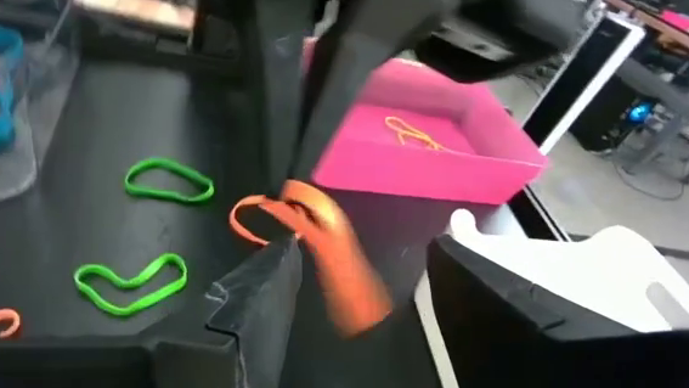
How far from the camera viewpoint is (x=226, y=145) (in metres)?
0.38

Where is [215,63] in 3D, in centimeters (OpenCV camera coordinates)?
(-15.3, -15.5, 46.1)

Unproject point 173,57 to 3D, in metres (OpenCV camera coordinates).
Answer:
(-0.198, -0.158, 0.446)

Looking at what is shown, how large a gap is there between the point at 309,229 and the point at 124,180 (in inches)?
9.79

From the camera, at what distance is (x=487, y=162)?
391mm

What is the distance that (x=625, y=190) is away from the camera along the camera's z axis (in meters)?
2.56

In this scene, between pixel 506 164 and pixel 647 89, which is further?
pixel 647 89

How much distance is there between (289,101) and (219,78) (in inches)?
15.34

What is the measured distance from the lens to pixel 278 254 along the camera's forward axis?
0.09 meters

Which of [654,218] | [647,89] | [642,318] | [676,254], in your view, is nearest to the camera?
[642,318]

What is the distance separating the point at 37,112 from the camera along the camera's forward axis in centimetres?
33.0

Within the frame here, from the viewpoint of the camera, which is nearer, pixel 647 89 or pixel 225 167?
pixel 225 167

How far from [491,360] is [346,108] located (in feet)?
0.27

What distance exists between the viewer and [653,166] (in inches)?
117.93

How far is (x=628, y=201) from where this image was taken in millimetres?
2465

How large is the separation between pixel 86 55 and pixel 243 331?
1.565ft

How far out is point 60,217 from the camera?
0.27 m
